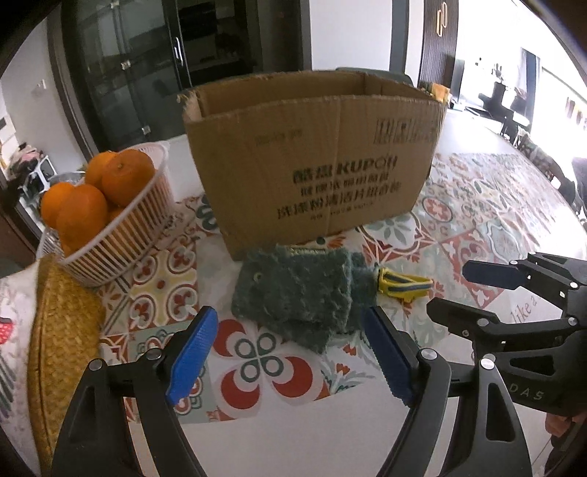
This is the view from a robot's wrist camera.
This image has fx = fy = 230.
Which has the lower depth value, the spot at pixel 463,176 or the spot at pixel 185,259? Answer in a sentence.
From the camera's viewpoint, the closer of the spot at pixel 463,176 and the spot at pixel 185,259 is the spot at pixel 185,259.
Find the depth of the open cardboard box at 316,161. Answer in a sentence.
The open cardboard box at 316,161 lies at roughly 16.2 centimetres from the camera.
Which is closer: the folded teal cloth at 294,290, the spot at pixel 176,276? Answer in a sentence.
Between the folded teal cloth at 294,290 and the spot at pixel 176,276, the one closer to the camera is the folded teal cloth at 294,290.
Tell me the distance from the camera to the white basket at 121,239. Answer in a sentence.
From where the picture was taken, the white basket at 121,239 is about 19.8 centimetres away.
Please report the distance between the lens and the spot at pixel 245,227. Answer in a sentence.
Along the camera's viewing axis, the spot at pixel 245,227 is 19.3 centimetres out.
